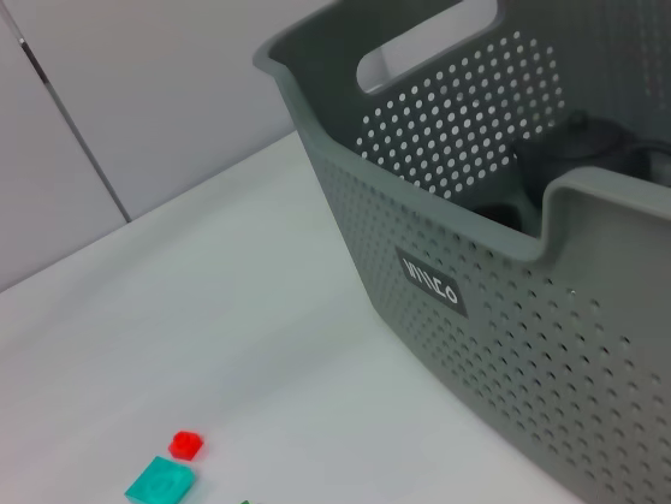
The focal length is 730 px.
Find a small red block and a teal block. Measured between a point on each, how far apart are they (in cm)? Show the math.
Small red block: at (185, 444), depth ~ 45.8 cm
Teal block: at (167, 480), depth ~ 43.7 cm
Gap in the image plane ~ 1.9 cm
Depth gap = 45.8 - 43.7 = 2.1 cm
Total distance = sqrt(gap in the image plane**2 + depth gap**2) = sqrt(1.9**2 + 2.1**2) = 2.8 cm
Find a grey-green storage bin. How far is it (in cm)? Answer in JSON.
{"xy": [544, 327], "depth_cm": 26.5}
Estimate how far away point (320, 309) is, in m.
0.535
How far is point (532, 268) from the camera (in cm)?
24.8
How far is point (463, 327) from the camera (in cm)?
33.2
